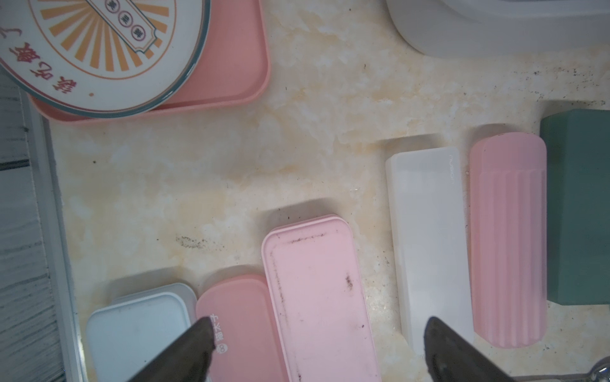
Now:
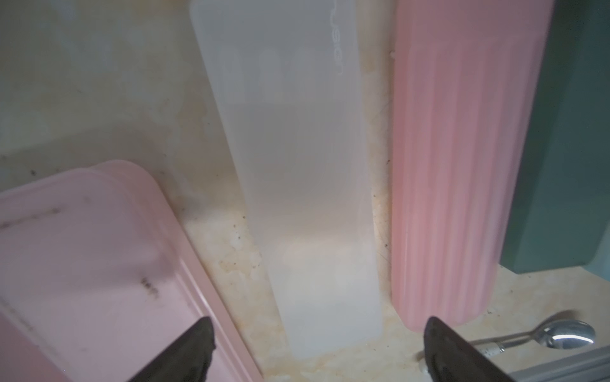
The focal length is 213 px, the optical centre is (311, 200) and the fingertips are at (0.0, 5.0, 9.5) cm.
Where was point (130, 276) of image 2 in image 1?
[341, 274]
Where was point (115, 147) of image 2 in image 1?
[330, 208]
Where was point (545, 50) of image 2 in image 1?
[547, 176]
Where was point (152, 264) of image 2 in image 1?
[353, 269]
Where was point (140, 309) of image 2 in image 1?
[340, 296]
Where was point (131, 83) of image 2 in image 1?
[345, 180]
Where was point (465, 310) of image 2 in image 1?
[529, 336]
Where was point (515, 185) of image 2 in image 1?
[547, 245]
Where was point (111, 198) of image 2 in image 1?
[344, 231]
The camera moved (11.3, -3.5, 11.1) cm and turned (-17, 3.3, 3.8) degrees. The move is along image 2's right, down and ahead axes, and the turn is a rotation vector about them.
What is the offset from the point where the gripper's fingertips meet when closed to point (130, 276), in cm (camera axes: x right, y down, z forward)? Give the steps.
Match in image 1: (341, 274)
Lens distortion: small
Corrected for the turn = (341, 274) rotated by (17, -3.3, -3.8) degrees = (330, 206)
Disparity in x = 330 - 130 = 200 px
Pixels from centre = 330 - 311 = 19 px
Depth = (focal length * move right - pixels from centre * move ahead) / disparity = (213 * 11.3 - 19 * 11.1) / 200 = (2406.9 - 210.9) / 200 = 2196 / 200 = 11.0 cm
Right of the camera: about -9.4 cm
Down from the camera: about 3.7 cm
From the fingertips = (right, down, depth) - fingertips = (-9.4, 3.7, 11.0) - (0.0, 5.0, 9.5) = (-9.4, -1.3, 1.5) cm
Between the fingers? no
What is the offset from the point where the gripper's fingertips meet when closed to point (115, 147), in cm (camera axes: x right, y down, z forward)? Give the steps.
Match in image 1: (330, 208)
Lens distortion: small
Corrected for the turn = (330, 208) rotated by (17, -3.3, -3.8) degrees = (316, 143)
Disparity in x = 316 - 115 = 201 px
Pixels from centre = 316 - 311 = 5 px
Depth = (focal length * move right - pixels from centre * move ahead) / disparity = (213 * 11.3 - 5 * 11.1) / 201 = (2406.9 - 55.5) / 201 = 2351.4 / 201 = 11.7 cm
Right of the camera = (x - centre x) * depth / focal length = (115 - 311) * 11.7 / 213 = -10.8 cm
Down from the camera = (y - centre y) * depth / focal length = (147 - 200) * 11.7 / 213 = -2.9 cm
From the fingertips = (right, down, depth) - fingertips = (-10.8, -2.9, 11.7) - (0.0, 5.0, 9.5) = (-10.8, -7.9, 2.2) cm
Between the fingers? no
